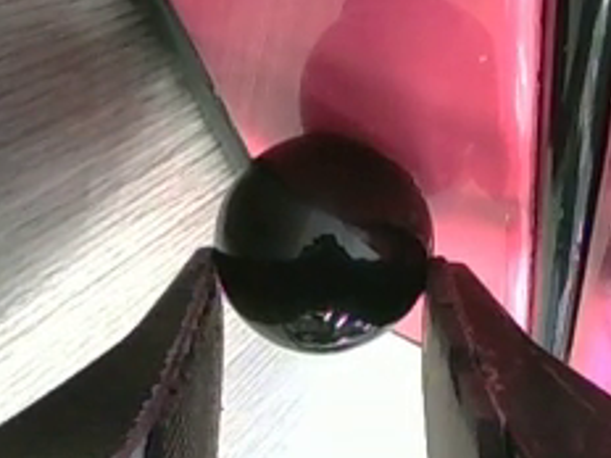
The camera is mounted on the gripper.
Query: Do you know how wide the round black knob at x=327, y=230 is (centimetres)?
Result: 2.9 centimetres
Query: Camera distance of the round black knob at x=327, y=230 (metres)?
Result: 0.135 metres
